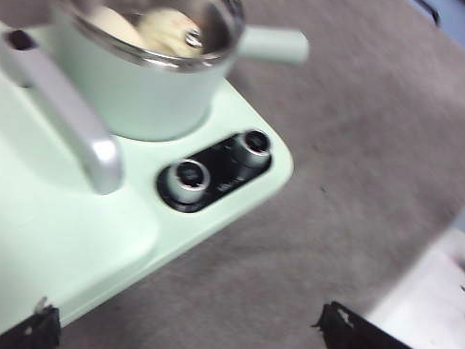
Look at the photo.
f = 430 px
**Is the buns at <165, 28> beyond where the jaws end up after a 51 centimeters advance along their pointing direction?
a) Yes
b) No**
b

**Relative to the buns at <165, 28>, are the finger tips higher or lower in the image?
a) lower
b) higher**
a

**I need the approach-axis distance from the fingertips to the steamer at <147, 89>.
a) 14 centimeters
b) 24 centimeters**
b

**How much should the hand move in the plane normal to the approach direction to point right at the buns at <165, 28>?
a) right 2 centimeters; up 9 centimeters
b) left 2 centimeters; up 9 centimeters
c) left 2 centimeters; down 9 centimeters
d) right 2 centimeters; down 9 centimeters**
b

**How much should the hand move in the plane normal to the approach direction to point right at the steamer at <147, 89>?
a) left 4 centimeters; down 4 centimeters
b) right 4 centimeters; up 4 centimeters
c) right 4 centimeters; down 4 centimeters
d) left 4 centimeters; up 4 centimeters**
d

